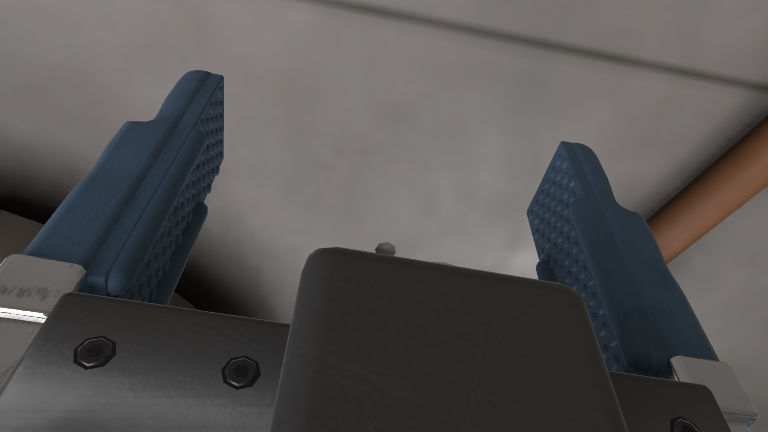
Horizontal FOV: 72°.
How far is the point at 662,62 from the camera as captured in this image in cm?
25.0

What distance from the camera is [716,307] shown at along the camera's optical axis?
1.199 ft

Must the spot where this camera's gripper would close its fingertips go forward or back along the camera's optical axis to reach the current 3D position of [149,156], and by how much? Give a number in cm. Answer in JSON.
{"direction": "back", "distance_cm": 4.7}

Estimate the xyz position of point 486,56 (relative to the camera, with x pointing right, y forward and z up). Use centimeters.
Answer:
(4.8, 24.8, 7.4)

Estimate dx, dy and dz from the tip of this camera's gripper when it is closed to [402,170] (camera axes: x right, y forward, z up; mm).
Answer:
(9, 132, 5)

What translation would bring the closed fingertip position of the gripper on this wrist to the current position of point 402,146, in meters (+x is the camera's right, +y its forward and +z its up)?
(0.008, 0.122, 0.017)

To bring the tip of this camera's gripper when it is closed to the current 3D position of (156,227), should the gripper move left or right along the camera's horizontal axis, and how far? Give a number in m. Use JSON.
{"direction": "left", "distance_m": 0.044}

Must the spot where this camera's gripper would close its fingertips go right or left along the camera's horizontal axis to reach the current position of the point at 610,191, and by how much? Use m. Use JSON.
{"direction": "right", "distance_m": 0.057}

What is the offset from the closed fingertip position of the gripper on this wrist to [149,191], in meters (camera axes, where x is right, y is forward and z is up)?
(-0.047, -0.054, -0.015)

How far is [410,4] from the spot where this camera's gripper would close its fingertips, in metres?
0.105

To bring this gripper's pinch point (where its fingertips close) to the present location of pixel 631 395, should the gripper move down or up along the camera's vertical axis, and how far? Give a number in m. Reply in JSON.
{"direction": "down", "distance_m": 0.045}

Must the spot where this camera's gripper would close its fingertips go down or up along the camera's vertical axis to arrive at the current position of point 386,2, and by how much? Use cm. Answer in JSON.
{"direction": "up", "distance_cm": 7.3}

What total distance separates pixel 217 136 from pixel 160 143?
31mm

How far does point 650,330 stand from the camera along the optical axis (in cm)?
10.2

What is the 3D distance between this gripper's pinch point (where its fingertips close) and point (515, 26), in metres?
0.119

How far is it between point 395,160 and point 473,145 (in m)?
0.042

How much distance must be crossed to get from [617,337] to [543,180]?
67mm

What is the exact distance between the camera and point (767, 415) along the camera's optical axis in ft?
1.505

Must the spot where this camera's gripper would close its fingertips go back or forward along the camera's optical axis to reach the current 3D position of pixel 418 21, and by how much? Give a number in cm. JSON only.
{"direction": "forward", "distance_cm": 8.0}

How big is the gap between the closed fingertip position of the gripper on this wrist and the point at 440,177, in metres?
0.139
